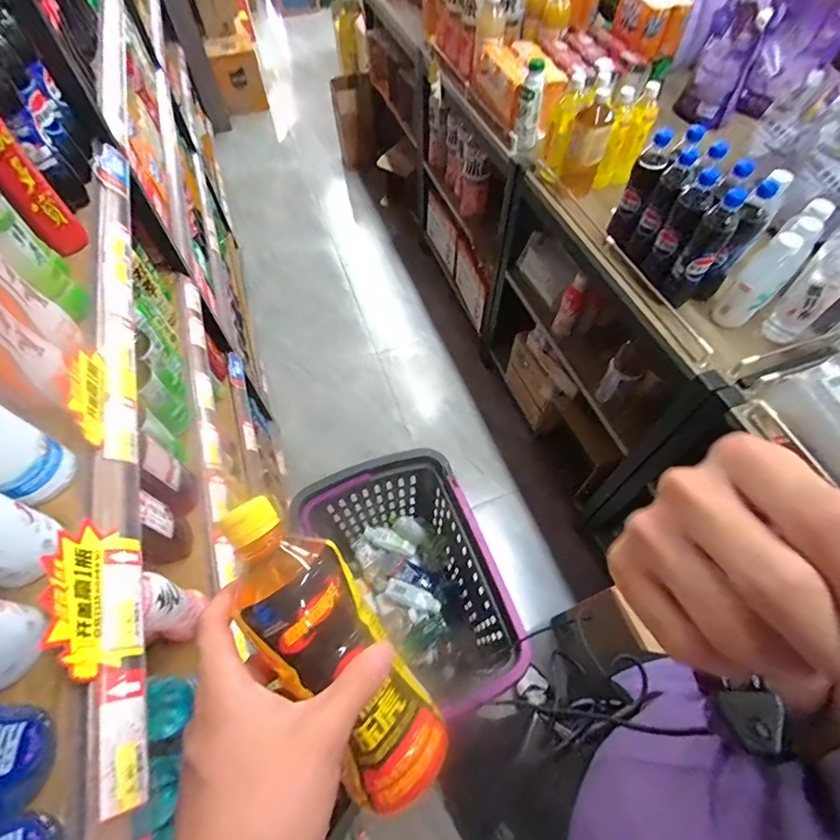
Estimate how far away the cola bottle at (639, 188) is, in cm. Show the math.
Edges: (671, 130), (610, 237)
Actual span ≈ 25.4 cm
Span in the image = √((671 - 610)² + (237 - 130)²) = 123 px
Focal length ≈ 440 px
Depth = focal length · actual span / span in the image = 440 · 25.4 / 123 = 90.9 cm
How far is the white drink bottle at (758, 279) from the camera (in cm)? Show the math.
Edges: (801, 236), (717, 325)
Actual span ≈ 22.6 cm
Span in the image = √((801 - 717)² + (325 - 236)²) = 122 px
Depth = focal length · actual span / span in the image = 440 · 22.6 / 122 = 81.5 cm
